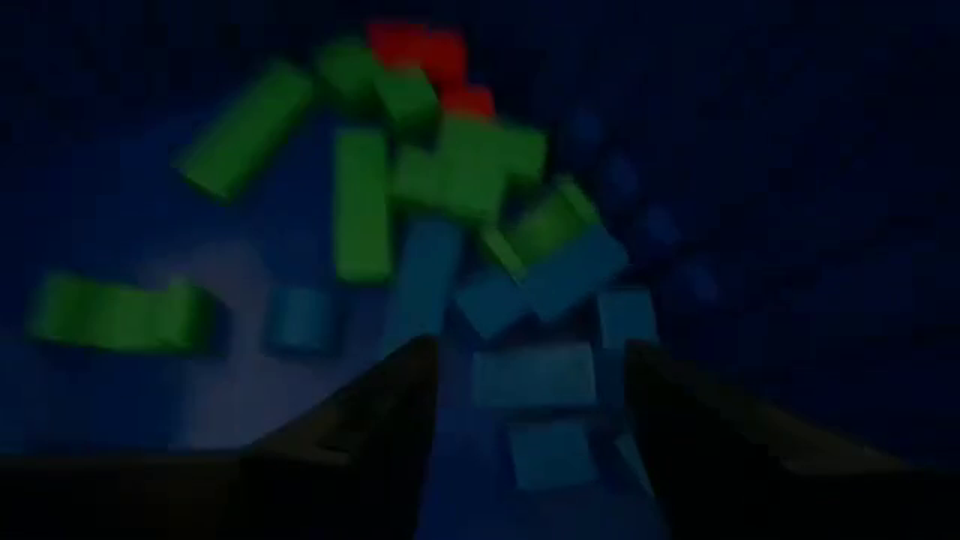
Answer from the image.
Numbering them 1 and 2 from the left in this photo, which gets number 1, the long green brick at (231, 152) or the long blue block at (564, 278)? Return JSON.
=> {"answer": "the long green brick"}
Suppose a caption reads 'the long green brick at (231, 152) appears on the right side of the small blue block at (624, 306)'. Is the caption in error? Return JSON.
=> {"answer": "yes"}
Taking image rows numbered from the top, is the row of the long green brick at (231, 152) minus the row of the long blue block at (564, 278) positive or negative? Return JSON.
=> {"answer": "negative"}
